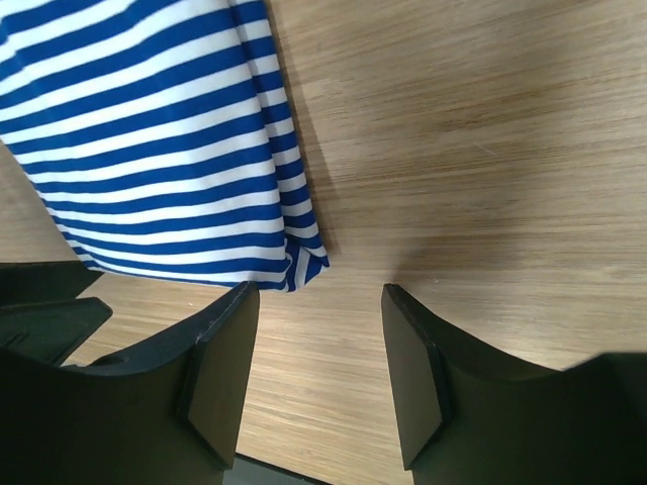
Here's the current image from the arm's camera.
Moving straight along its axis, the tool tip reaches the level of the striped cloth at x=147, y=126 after 0.037 meters.
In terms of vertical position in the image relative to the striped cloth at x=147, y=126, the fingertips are further down.
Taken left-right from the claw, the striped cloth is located 0.060 meters to the left.
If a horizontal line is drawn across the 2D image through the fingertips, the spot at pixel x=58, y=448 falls below it.
